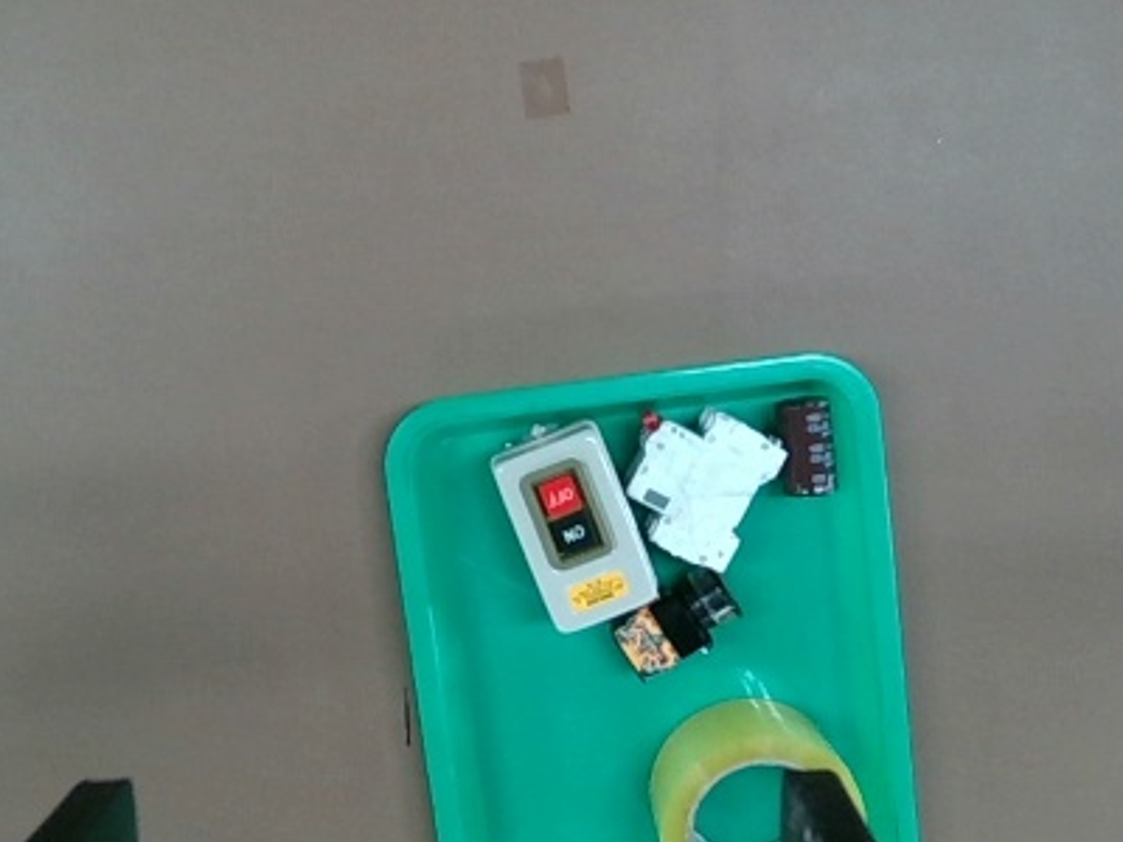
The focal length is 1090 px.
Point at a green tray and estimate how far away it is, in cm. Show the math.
Pixel: (540, 731)
Opposite edges: (415, 701), (900, 638)
Apparent size = sqrt((900 - 415)^2 + (701 - 638)^2) = 489 px
Physical size ≈ 26.5 cm
Distance from the camera = focal length * physical size / apparent size = 1090 * 26.5 / 489 = 59.1 cm
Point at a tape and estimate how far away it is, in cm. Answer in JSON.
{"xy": [734, 736], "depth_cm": 58.4}
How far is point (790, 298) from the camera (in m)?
0.59
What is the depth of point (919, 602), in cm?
61.5
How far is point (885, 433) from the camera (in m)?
0.60
